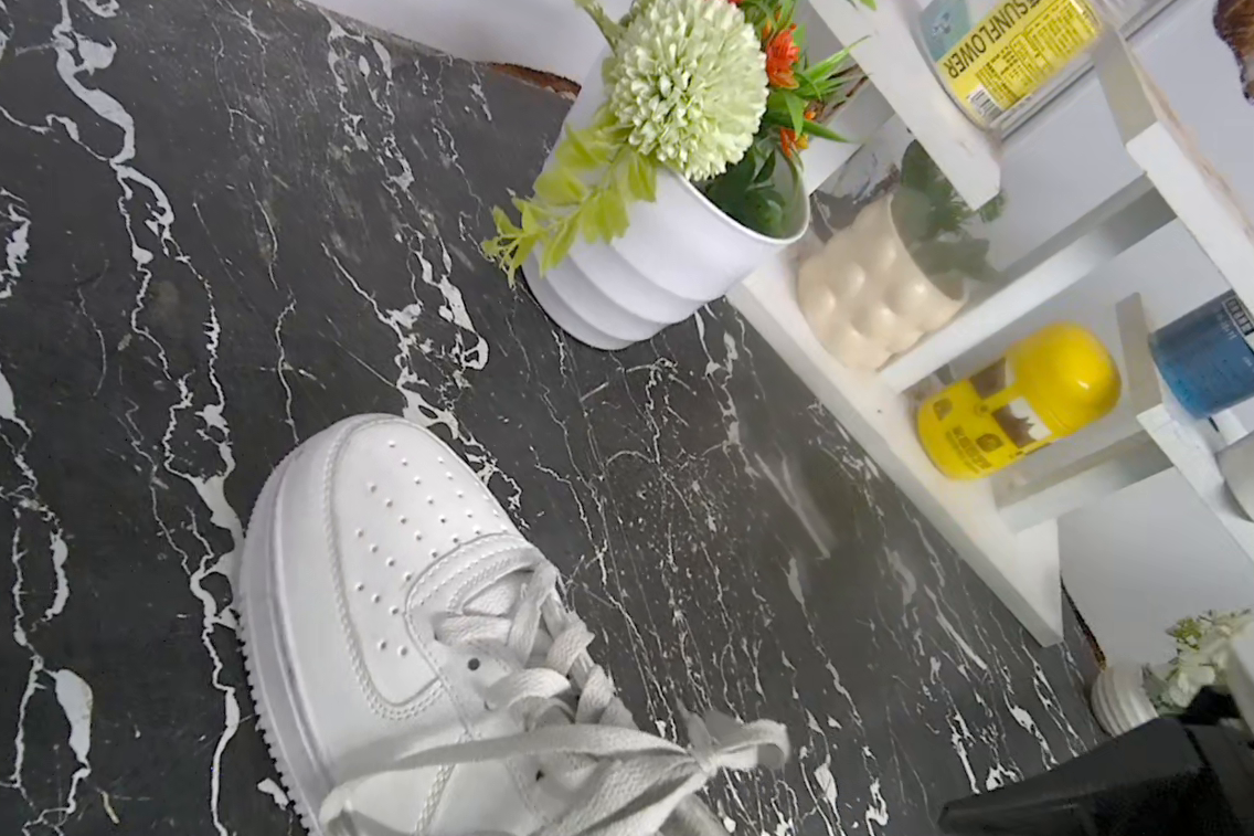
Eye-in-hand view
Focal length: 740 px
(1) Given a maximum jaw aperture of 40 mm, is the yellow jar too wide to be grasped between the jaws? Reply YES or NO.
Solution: YES.
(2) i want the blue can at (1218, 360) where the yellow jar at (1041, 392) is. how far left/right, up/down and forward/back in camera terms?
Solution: 78 mm left, 10 mm down and 51 mm forward.
